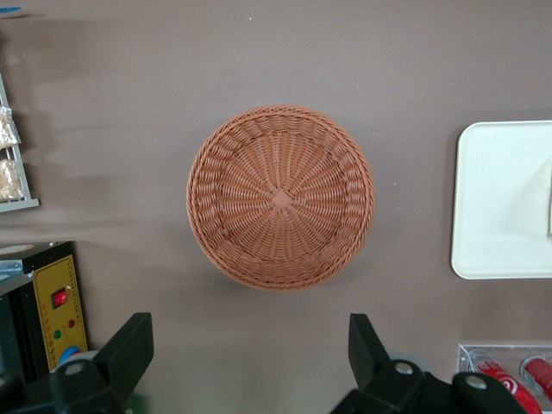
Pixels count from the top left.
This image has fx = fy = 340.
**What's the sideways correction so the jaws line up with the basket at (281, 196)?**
2.0 cm right

